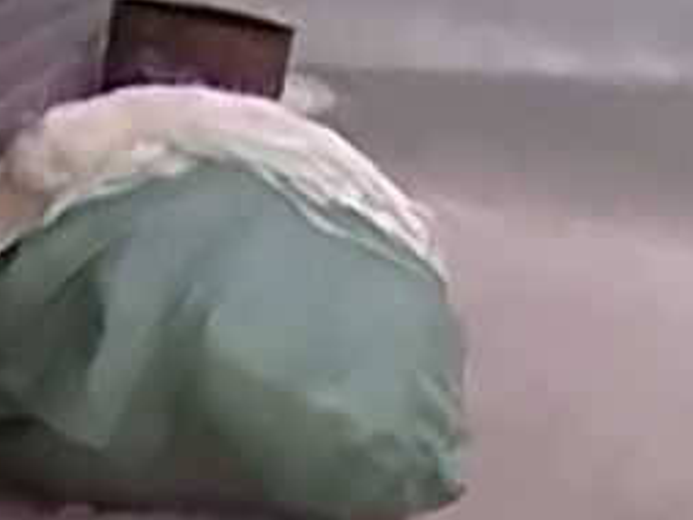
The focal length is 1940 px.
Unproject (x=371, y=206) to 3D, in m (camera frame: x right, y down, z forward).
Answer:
(0.024, -0.052, 1.906)

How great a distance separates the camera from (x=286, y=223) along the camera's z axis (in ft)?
6.07

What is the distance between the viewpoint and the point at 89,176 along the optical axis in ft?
6.21

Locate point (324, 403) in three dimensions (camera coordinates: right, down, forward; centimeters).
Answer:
(-2.0, 13.0, 175.6)

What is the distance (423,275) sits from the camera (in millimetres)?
1865

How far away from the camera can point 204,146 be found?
6.238ft

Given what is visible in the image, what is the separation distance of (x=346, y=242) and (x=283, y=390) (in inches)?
6.57

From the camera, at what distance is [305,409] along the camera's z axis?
1750mm

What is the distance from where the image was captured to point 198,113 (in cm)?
194.6

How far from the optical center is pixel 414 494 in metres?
1.75

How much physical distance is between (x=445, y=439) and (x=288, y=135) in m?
0.36

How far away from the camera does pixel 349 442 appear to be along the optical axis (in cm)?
176.1

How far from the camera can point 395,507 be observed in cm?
176.6

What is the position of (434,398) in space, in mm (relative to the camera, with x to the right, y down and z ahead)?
(80, 127, 1795)
